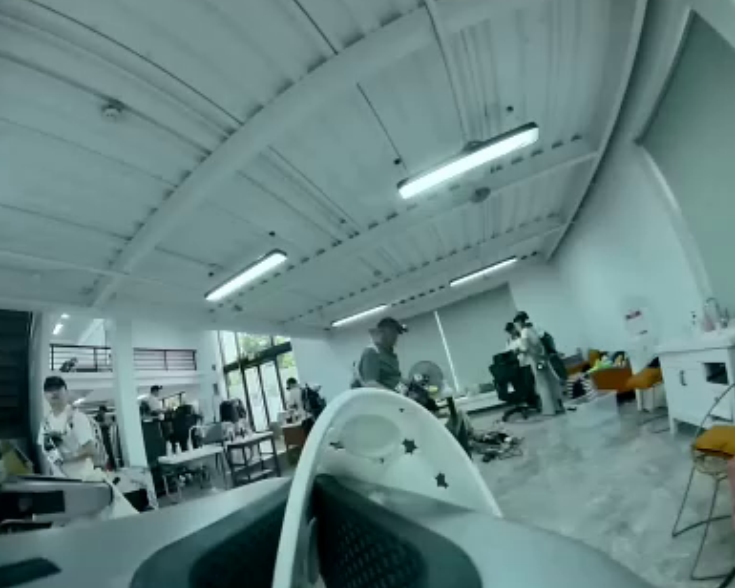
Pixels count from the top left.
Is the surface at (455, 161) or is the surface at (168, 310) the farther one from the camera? the surface at (168, 310)
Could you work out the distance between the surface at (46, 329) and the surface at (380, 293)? 5.26 metres
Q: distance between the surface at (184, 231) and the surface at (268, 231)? 0.87 metres
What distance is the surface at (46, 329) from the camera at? 2.27 metres
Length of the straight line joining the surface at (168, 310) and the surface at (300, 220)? 2.50 metres
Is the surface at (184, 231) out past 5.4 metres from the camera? nope
